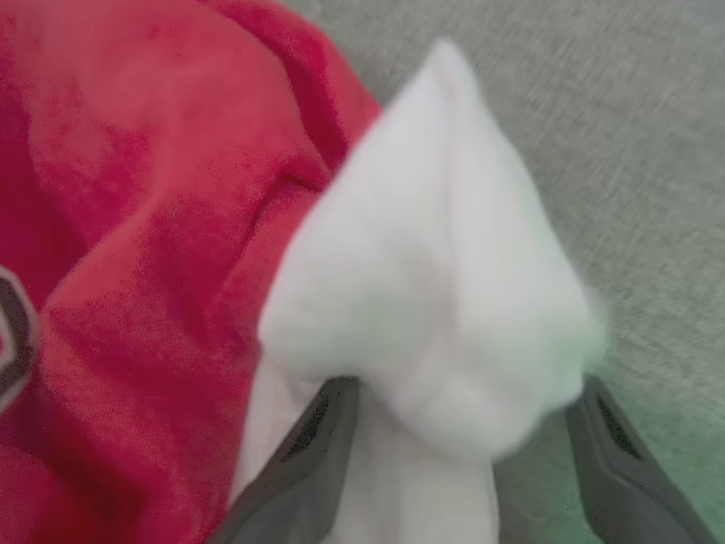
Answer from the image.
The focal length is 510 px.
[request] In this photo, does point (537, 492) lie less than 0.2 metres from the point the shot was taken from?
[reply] yes
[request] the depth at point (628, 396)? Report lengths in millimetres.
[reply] 106 millimetres
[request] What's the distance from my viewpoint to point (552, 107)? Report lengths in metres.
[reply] 0.133 metres
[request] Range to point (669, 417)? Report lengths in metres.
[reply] 0.103 metres
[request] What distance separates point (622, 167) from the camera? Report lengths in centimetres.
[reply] 12.3 centimetres
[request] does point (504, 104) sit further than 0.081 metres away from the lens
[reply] yes
